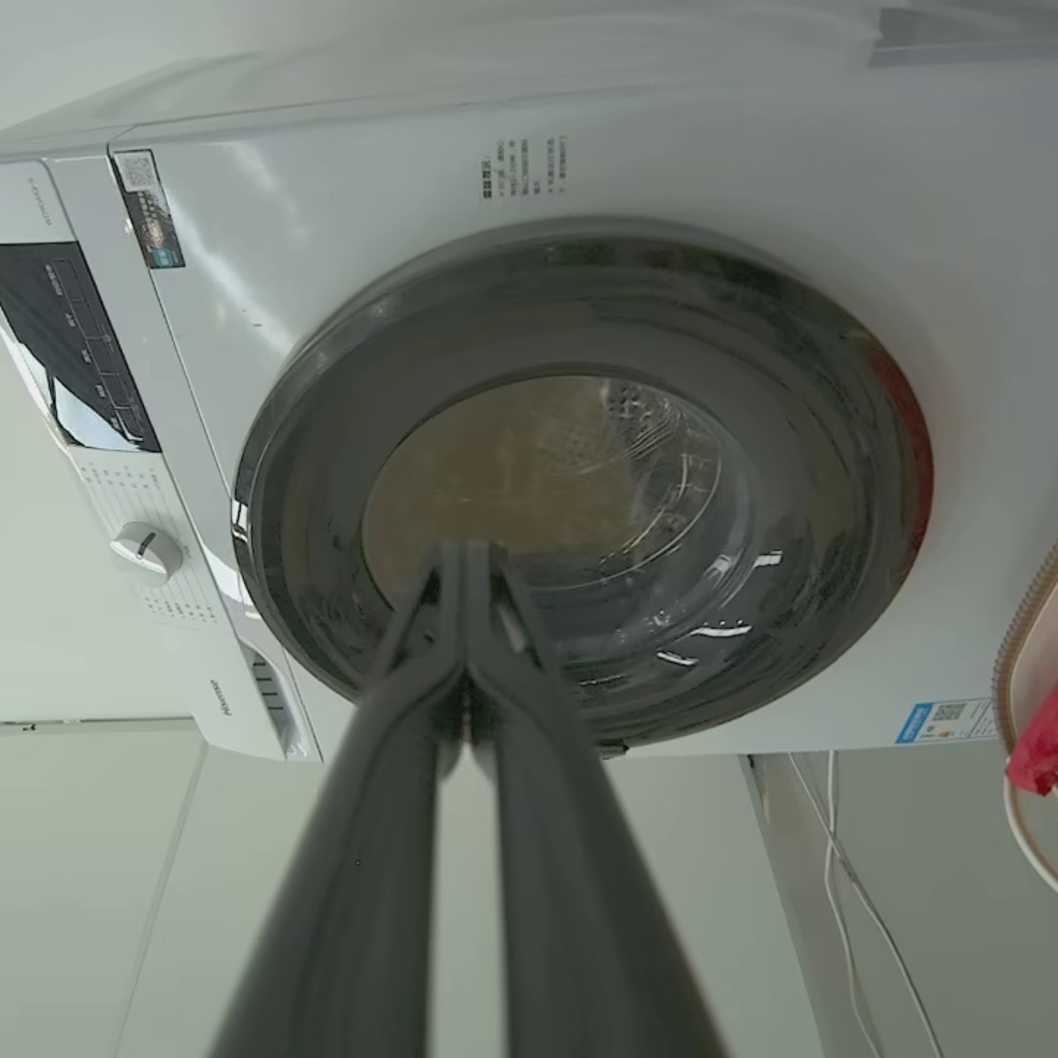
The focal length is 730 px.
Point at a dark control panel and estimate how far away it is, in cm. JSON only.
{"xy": [63, 354], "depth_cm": 48.5}
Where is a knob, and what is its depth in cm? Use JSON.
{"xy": [149, 548], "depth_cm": 57.8}
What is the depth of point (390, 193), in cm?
40.0
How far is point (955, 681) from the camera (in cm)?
65.5
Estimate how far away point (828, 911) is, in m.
1.268
